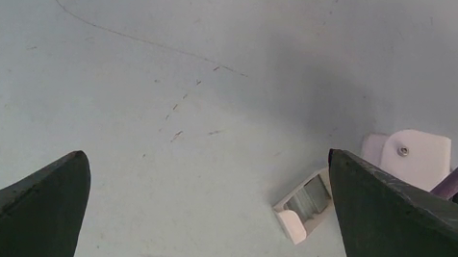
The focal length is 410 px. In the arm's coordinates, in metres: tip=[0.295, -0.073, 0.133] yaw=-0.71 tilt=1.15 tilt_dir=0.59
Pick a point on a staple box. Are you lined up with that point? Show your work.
Staple box: at (303, 209)
Spot straight below the gripper: (105, 175)
Error right in the image ~ 0.161 m
Error up in the image ~ -0.024 m
Image right, in the arm's axes = (cos(yaw), sin(yaw)) = (cos(-0.71), sin(-0.71)) = (0.758, -0.652)
Image up, in the arm's axes = (-sin(yaw), cos(yaw)) = (0.652, 0.758)
Move = error right * image right + error up * image up = 0.161 * (0.758, -0.652) + (-0.024) * (0.652, 0.758) = (0.106, -0.123) m
New position = tip + move = (0.295, -0.073) + (0.106, -0.123) = (0.401, -0.196) m
Distance to move = sqrt(0.106**2 + (-0.123)**2) = 0.162 m
Lined up (within 0.02 m)? 0.162 >= 0.02, so no
